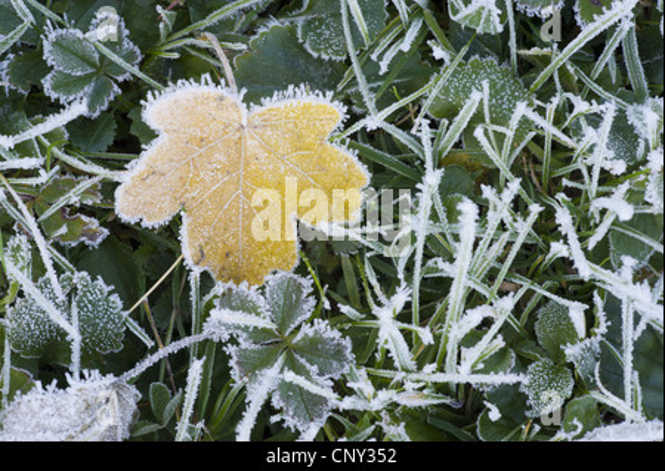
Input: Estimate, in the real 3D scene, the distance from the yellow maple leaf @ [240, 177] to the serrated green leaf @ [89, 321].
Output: around 2.2 in
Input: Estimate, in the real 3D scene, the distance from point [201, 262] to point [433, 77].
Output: around 3.0 in
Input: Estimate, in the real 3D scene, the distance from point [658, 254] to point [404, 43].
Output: around 3.4 in
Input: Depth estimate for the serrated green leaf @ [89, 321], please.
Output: around 10.8 in
